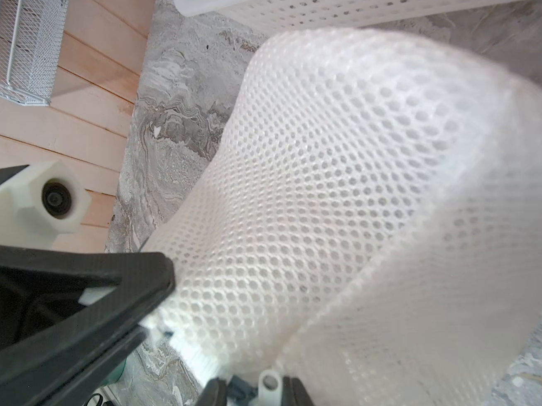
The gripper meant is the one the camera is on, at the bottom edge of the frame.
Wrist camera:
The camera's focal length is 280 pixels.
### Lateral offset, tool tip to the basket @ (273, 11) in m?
Centering the tool tip on the basket @ (273, 11) calls for a sideways translation of 0.012 meters to the right.

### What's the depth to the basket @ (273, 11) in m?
From the lens, the basket @ (273, 11) is about 0.232 meters away.

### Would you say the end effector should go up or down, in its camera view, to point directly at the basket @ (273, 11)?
In this camera frame, the fingers aim at the basket @ (273, 11) once they move up.

